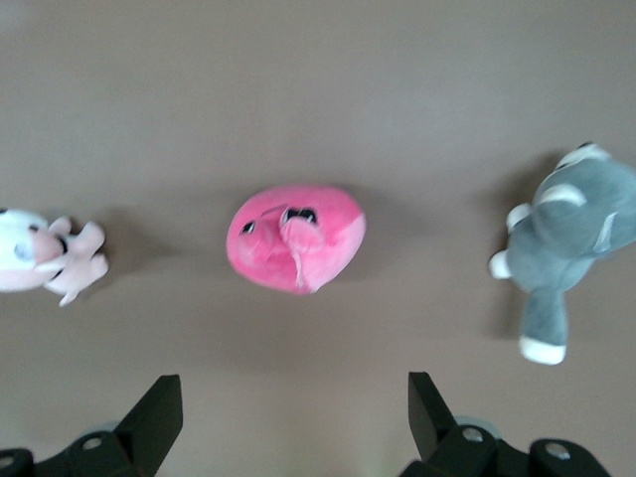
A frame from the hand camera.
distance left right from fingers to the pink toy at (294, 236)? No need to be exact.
15 millimeters left
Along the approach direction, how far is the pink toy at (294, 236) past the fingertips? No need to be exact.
261 millimeters
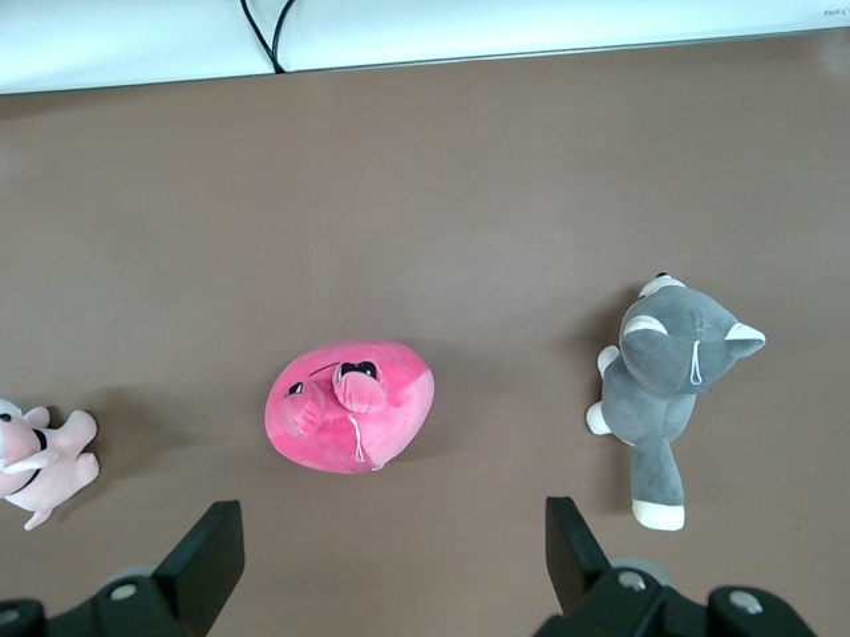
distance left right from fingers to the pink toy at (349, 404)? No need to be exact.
59 millimeters left
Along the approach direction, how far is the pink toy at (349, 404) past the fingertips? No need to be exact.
308 millimeters
